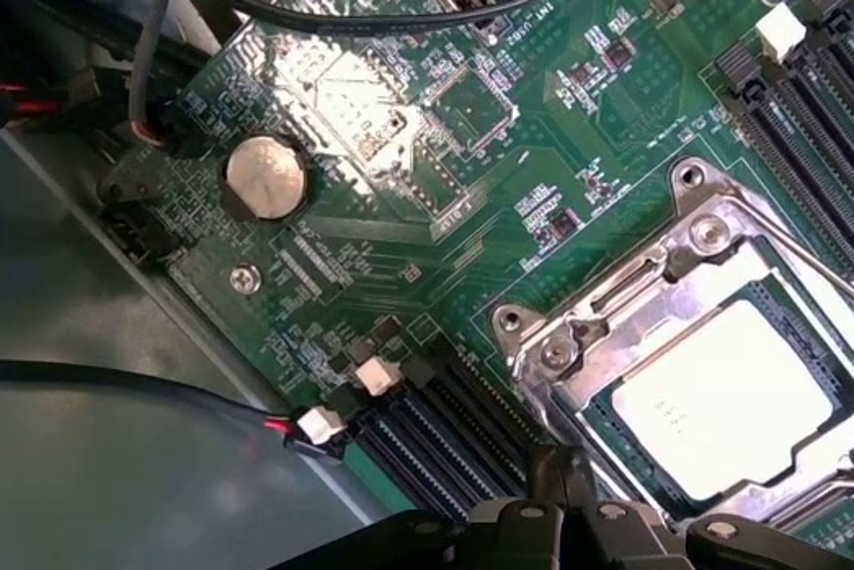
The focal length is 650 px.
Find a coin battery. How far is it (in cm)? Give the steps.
Location: (265, 172)
Endpoints: (237, 146), (298, 207)
Size in pixels = √((298 − 237)² + (207 − 146)²) = 86 px
Actual size ≈ 2.1 cm
Distance = focal length × actual size / size in pixels = 650 × 2.1 / 86 = 15.9 cm
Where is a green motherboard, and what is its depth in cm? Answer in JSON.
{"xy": [395, 108], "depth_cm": 15.5}
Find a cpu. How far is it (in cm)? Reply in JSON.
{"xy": [742, 399], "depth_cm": 15.5}
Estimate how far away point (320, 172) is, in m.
0.161
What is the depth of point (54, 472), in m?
0.172
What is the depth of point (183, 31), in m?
0.171
